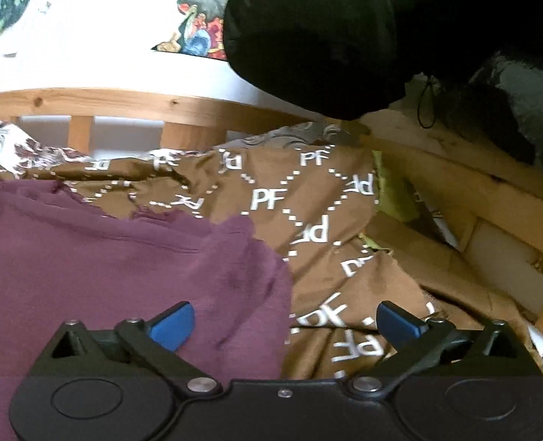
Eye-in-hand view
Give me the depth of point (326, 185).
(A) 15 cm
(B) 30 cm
(B)
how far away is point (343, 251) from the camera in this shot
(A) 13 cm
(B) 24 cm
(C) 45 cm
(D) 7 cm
(B)
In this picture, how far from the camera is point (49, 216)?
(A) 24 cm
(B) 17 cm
(A)
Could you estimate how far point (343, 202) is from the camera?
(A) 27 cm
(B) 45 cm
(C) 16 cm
(A)
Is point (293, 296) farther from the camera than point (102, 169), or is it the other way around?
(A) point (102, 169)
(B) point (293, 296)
(A)
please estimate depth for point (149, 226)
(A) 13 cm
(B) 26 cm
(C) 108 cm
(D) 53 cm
(B)
